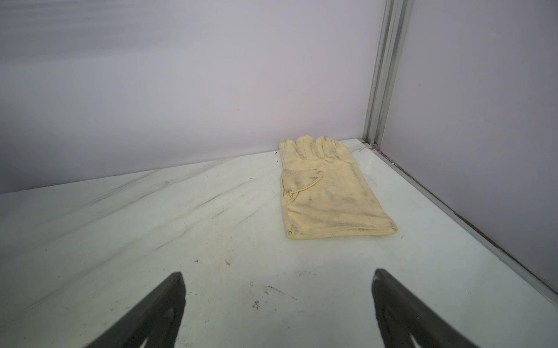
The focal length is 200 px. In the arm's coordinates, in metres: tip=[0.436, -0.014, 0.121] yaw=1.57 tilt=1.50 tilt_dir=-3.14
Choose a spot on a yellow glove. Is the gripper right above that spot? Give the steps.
Yellow glove: at (326, 195)
Going straight down, the gripper lands: below the image
Gap right in the image ≈ 0.068 m
Gap up in the image ≈ 0.174 m
Image right, in the arm's axes = (cos(yaw), sin(yaw)) = (cos(1.57), sin(1.57)) = (0.001, 1.000)
Image up, in the arm's axes = (-sin(yaw), cos(yaw)) = (-1.000, 0.001)
Move = gap right · image right + gap up · image up = 0.068 · (0.001, 1.000) + 0.174 · (-1.000, 0.001) = (-0.174, 0.068) m
New position = tip + move = (0.436, -0.014) + (-0.174, 0.068) = (0.262, 0.054) m
Length of the move = √((-0.174)² + 0.068²) = 0.187 m
Lined up (within 0.02 m)? 0.187 ≥ 0.02, so no
